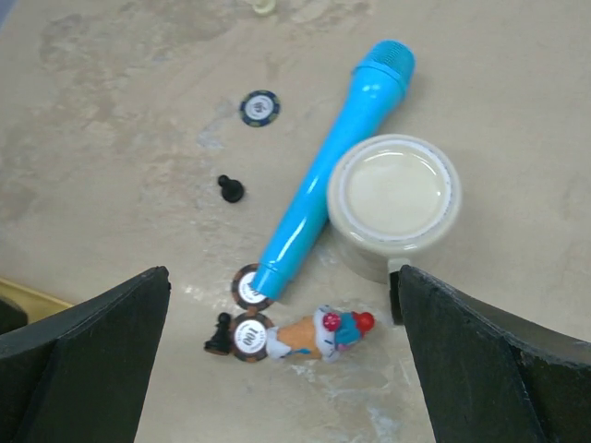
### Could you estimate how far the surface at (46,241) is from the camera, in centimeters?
38.7 cm

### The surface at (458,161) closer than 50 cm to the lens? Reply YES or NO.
YES

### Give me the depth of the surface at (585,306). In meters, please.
0.286 m

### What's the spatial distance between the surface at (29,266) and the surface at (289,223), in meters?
0.268 m

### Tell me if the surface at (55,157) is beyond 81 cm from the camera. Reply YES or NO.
NO

